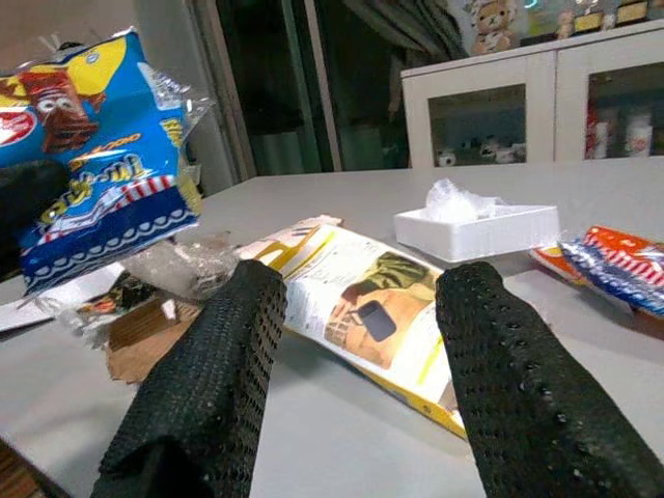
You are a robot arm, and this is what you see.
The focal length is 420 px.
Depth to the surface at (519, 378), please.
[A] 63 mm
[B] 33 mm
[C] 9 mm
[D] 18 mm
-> A
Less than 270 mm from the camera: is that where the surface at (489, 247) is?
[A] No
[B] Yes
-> A
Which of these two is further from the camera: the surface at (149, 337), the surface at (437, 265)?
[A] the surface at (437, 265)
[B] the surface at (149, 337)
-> A
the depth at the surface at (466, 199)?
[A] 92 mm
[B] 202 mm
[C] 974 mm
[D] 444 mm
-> D
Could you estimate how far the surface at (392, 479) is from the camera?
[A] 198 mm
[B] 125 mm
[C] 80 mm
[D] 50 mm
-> A
